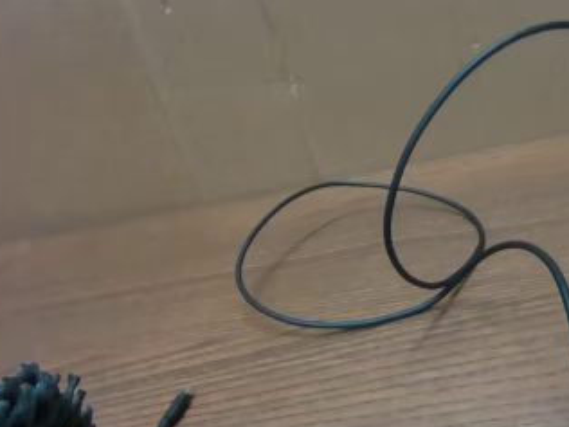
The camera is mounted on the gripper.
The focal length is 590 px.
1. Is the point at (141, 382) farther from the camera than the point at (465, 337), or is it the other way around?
The point at (141, 382).
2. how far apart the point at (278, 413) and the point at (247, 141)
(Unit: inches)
14.2 inches.
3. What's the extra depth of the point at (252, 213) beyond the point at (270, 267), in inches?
4.6 inches.
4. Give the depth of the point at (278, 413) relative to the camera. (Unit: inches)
14.3 inches.
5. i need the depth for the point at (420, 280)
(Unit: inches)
15.5 inches.
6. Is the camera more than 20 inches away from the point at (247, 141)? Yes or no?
Yes.
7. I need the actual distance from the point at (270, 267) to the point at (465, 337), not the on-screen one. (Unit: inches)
8.2 inches.
